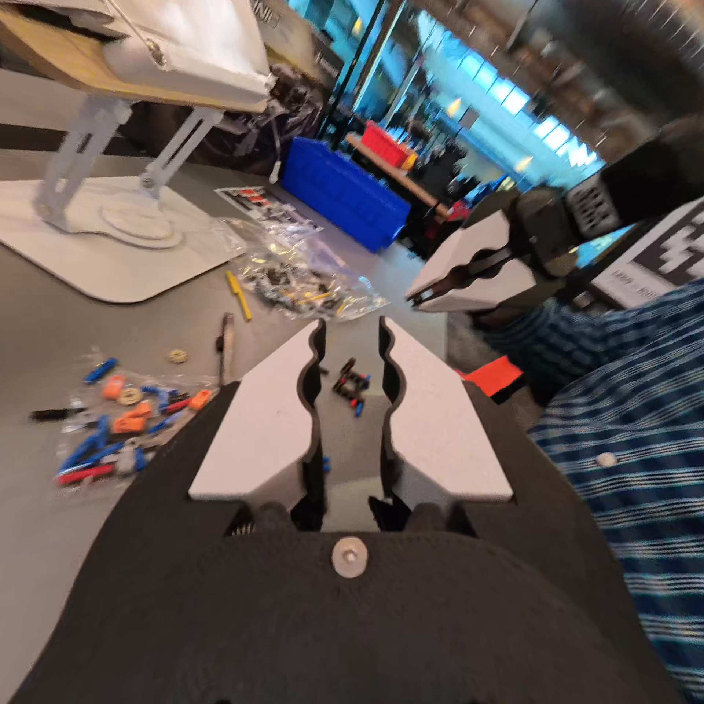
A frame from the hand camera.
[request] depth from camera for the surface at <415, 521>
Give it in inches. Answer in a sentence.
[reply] Along the camera's viewing axis, the surface at <415, 521> is 2.2 in out.
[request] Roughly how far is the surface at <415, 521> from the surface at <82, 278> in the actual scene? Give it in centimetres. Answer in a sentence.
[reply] The distance of the surface at <415, 521> from the surface at <82, 278> is about 32.0 cm.
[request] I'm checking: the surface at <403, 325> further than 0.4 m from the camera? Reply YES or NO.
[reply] YES
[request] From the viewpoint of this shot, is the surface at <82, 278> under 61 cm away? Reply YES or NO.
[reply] YES
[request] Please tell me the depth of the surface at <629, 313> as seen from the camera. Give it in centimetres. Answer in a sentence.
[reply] Along the camera's viewing axis, the surface at <629, 313> is 36.4 cm out.
